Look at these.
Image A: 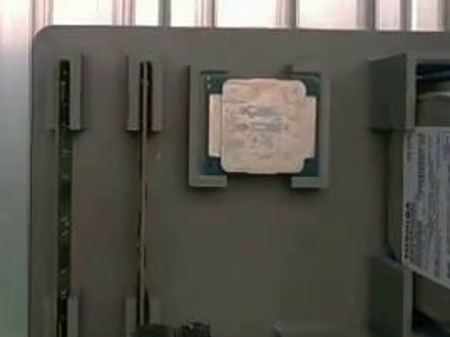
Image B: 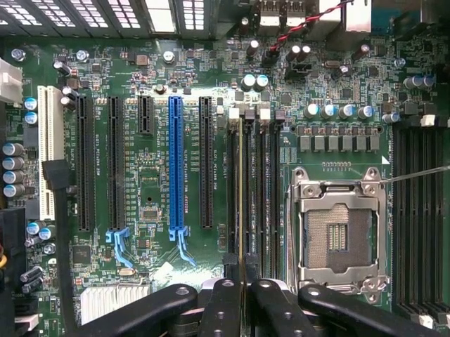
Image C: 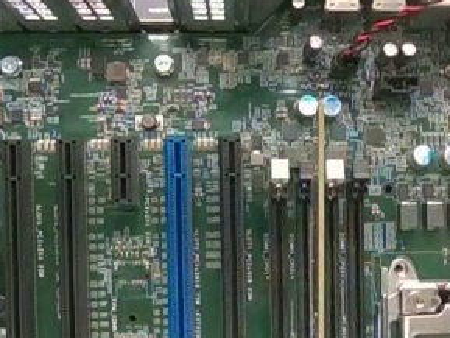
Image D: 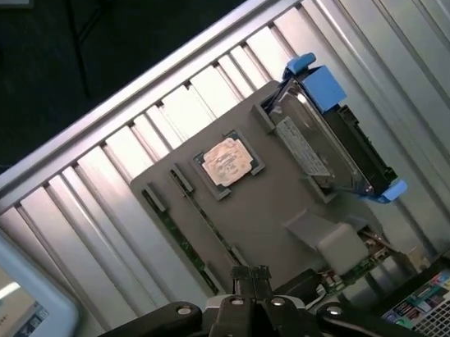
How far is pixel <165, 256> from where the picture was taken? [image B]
19.5 centimetres
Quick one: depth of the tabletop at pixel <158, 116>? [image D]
37.3 centimetres
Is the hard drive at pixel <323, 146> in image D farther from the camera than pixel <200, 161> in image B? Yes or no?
Yes
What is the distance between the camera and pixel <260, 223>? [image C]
24.3 centimetres
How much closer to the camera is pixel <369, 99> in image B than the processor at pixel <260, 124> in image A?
9.9 centimetres
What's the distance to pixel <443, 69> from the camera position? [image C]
24.6 centimetres
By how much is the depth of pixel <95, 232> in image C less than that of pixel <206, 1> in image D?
95.9 centimetres
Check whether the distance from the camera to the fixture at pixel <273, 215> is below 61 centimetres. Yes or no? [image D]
Yes
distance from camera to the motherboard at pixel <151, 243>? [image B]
19.4 centimetres
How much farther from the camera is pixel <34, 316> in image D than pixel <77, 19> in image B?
16.6 centimetres
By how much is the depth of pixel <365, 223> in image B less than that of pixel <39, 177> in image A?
10.2 centimetres
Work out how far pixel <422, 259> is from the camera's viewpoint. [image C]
24.0 centimetres
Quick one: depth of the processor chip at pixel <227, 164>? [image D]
35.0 centimetres
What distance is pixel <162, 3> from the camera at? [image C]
22.2 centimetres
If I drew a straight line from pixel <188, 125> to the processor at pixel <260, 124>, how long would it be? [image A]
3.4 centimetres
